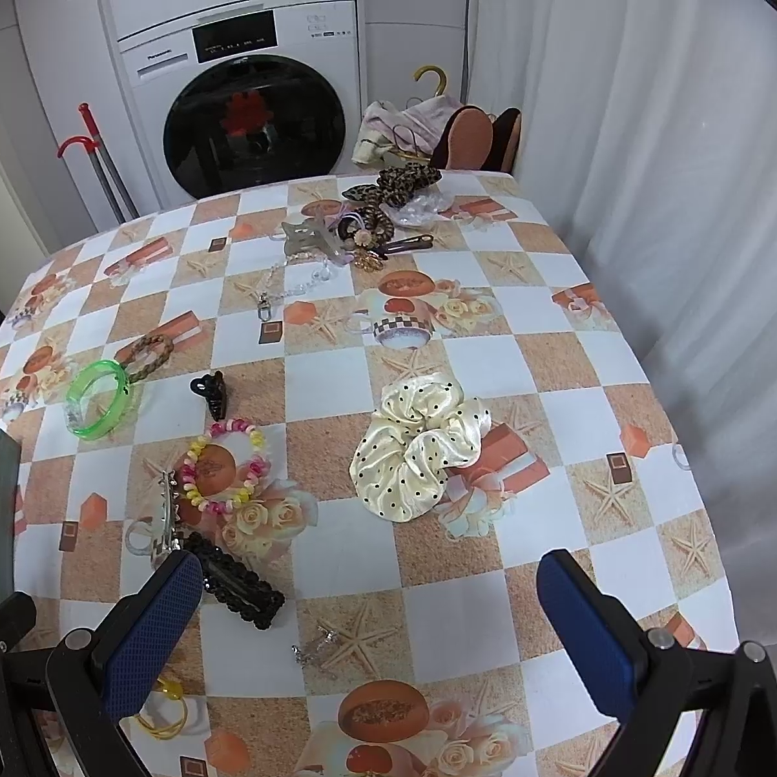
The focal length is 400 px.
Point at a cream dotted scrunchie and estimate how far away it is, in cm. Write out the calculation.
Position in the image: (427, 429)
Endpoints: (361, 499), (461, 390)
Span in pixels = √((461 − 361)² + (499 − 390)²) = 148 px
True span ≈ 9.5 cm
Depth = focal length × true span ÷ span in pixels = 400 × 9.5 ÷ 148 = 25.7 cm
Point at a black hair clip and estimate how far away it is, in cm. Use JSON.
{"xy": [211, 386], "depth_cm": 28.2}
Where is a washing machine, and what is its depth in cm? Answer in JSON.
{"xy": [269, 117], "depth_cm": 74.6}
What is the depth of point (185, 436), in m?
0.287
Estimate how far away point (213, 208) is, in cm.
44.1
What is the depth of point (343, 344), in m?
0.324
